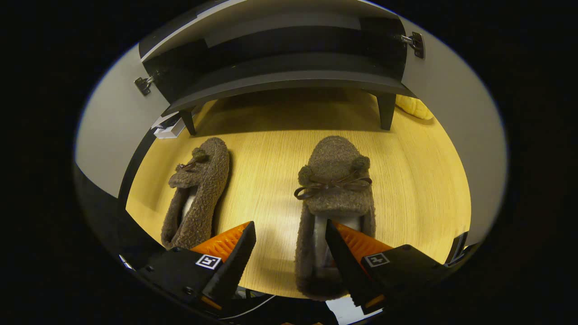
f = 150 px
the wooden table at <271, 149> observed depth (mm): 260
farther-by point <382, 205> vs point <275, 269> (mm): 23
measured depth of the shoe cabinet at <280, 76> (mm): 173
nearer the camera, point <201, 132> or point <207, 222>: point <207, 222>
